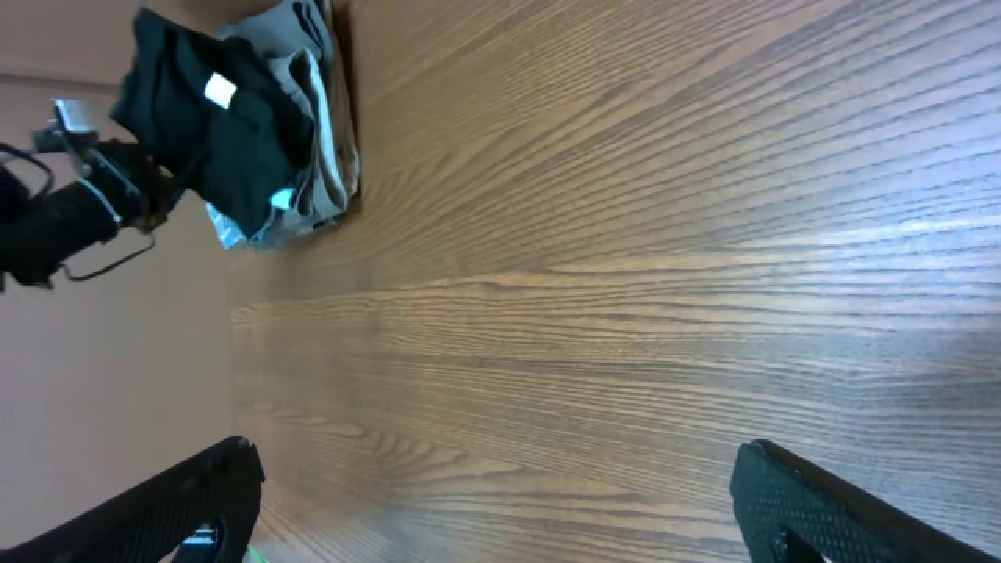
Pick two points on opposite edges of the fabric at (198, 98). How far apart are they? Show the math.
Actual size ~ 22.6 cm
Edge pixels: (138, 48), (299, 182)
Size in the image = sqrt((299 - 138)**2 + (182 - 48)**2) = 209 px
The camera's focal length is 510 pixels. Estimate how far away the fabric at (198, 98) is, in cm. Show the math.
Depth = focal length * actual size / size in the image = 510 * 22.6 / 209 = 55.1 cm
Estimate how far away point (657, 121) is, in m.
0.333
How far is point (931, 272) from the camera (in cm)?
23.7
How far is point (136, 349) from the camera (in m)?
0.836
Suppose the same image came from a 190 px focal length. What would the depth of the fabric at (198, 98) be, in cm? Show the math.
Depth = focal length * actual size / size in the image = 190 * 22.6 / 209 = 20.5 cm
